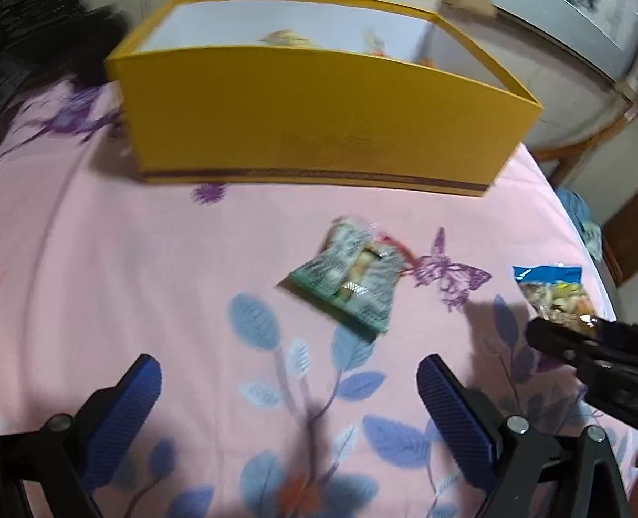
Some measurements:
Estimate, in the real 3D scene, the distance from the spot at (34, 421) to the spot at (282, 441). roughly 16.5 cm
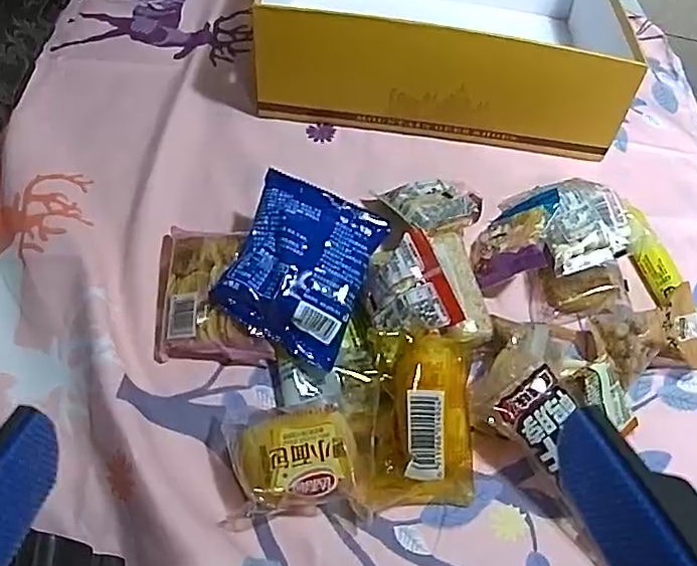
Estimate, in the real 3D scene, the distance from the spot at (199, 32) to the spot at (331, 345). roughly 39.7 cm
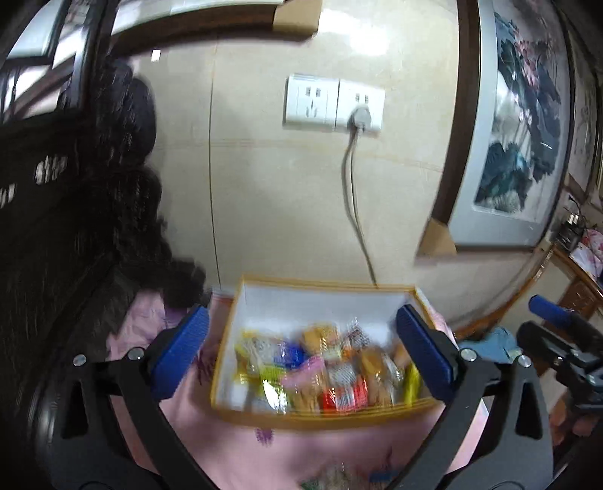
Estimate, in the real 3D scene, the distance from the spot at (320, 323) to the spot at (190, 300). roughly 27.0 cm
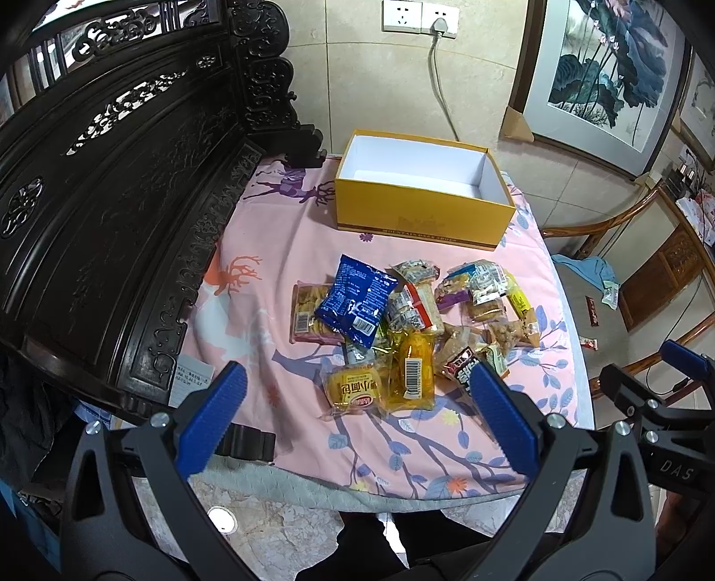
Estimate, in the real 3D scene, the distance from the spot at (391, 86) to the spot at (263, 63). roughly 31.5 cm
